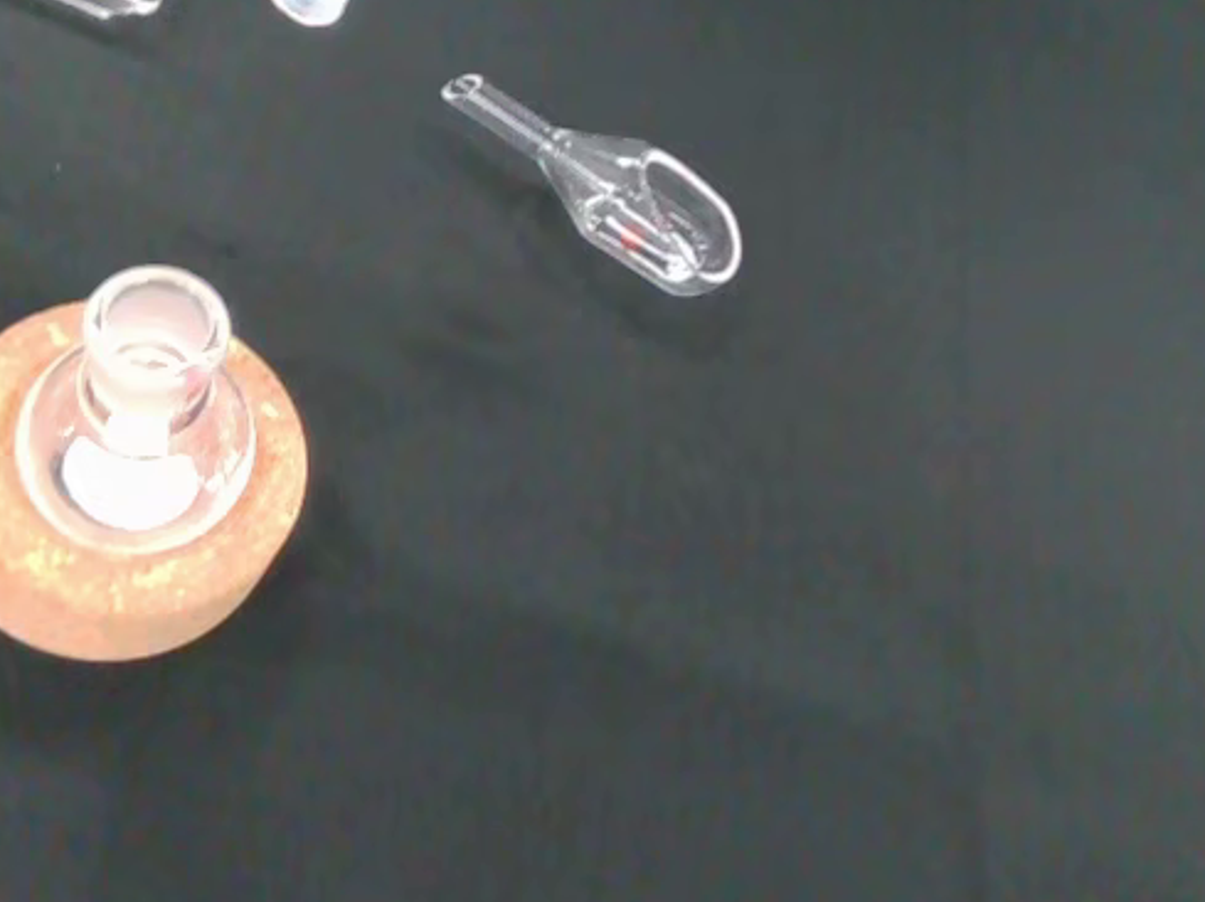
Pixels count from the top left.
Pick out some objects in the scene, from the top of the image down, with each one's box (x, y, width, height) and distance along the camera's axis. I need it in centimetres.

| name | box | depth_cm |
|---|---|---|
| clear glass scoop | [441, 74, 301, 222] | 47.7 |
| clear glass flask | [15, 266, 241, 289] | 32.8 |

